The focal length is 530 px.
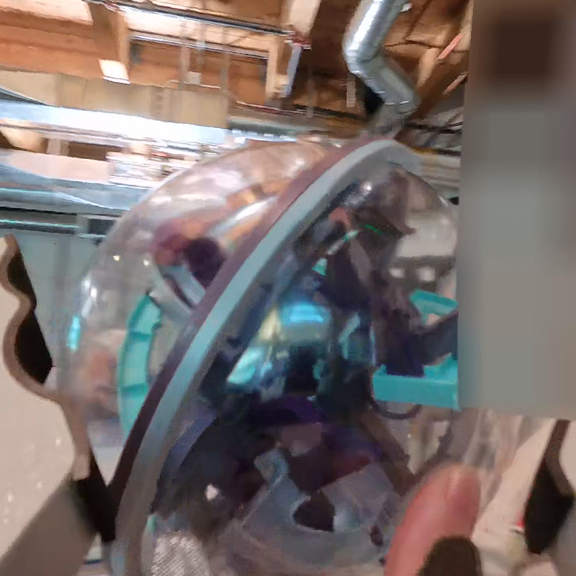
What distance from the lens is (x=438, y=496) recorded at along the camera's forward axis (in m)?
0.13

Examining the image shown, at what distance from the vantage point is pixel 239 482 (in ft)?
0.39

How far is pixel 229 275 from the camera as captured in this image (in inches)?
4.42

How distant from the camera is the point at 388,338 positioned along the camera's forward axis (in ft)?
0.43

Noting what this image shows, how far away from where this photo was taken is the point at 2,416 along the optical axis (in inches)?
3.14

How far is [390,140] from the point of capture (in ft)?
0.45

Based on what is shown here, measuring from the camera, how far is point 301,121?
4.01m

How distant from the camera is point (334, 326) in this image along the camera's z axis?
0.13m
